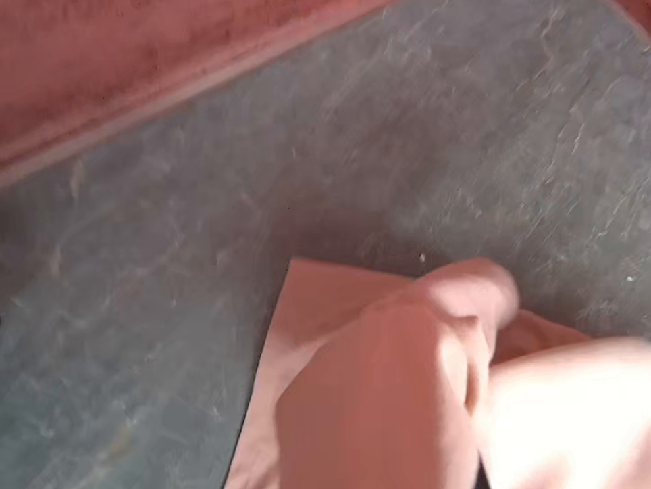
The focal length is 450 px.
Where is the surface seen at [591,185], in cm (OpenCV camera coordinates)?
(31.2, -6.4, 48.0)

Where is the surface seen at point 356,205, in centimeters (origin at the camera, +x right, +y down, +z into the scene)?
(3.6, -3.9, 49.2)

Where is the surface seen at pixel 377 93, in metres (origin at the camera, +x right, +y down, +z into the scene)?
(0.063, -0.168, 0.534)

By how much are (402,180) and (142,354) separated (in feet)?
0.933

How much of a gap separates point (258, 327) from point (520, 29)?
0.475 meters

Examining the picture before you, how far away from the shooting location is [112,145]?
0.528 m

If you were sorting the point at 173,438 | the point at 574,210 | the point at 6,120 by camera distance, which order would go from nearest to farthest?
the point at 173,438 → the point at 574,210 → the point at 6,120

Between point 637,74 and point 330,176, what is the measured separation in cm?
43.6

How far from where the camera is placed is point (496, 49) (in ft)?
1.791

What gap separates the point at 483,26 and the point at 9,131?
1.725 ft

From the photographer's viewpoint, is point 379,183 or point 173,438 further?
point 379,183

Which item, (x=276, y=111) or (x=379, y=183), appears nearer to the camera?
(x=379, y=183)

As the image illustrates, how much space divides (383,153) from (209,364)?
0.846ft

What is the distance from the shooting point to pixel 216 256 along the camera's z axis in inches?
19.11

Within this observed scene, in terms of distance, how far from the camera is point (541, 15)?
560mm

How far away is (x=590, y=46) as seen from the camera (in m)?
0.541

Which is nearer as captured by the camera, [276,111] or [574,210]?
[574,210]

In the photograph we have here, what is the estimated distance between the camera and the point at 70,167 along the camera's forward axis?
523 millimetres

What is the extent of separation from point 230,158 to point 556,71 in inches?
16.28

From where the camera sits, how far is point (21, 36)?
438 mm

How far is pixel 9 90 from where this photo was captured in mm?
479

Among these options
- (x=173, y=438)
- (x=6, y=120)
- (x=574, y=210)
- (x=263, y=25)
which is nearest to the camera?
(x=173, y=438)

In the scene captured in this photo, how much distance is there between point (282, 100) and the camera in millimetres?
537
